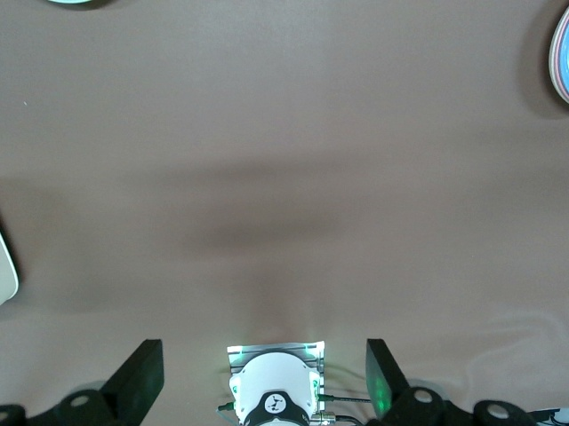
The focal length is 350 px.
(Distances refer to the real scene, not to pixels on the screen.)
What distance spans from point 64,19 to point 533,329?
3.256ft

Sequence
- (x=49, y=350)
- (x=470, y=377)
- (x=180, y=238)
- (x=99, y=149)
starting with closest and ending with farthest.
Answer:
(x=99, y=149) < (x=180, y=238) < (x=49, y=350) < (x=470, y=377)

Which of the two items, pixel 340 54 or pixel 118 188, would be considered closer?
pixel 340 54

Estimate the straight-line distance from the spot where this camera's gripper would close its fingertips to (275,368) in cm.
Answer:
55.2

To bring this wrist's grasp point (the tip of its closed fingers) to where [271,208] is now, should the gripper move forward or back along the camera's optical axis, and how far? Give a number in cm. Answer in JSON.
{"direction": "forward", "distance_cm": 40.9}

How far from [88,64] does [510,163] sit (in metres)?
0.671

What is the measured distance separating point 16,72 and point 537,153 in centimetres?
80.3

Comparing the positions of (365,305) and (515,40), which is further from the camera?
(365,305)

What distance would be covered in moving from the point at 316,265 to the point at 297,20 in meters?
0.392

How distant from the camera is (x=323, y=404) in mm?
755

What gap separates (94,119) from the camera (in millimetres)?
502

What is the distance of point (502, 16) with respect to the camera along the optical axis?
488 millimetres

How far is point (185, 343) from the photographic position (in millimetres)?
671

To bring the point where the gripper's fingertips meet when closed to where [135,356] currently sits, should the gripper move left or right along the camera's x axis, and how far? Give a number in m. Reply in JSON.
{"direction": "left", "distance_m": 0.048}

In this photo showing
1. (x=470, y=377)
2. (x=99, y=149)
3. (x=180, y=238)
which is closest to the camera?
(x=99, y=149)

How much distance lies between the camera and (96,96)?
491 millimetres

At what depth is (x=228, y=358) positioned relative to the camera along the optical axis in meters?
0.693

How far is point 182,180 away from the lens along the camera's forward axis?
0.544 metres

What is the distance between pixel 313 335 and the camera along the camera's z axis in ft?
2.243

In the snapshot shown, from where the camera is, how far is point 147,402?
0.135 m

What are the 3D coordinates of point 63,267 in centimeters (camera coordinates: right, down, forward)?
(-38.6, 8.8, 59.0)

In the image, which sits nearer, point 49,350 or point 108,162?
point 108,162

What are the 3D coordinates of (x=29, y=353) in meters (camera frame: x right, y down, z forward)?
(-0.493, 0.262, 0.654)

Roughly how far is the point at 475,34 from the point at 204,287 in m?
0.591

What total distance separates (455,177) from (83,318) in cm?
71.0

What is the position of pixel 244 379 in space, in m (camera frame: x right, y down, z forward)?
(-0.084, 0.323, 0.680)

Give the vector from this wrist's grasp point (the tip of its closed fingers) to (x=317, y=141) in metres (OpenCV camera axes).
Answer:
(0.058, -0.180, 0.373)
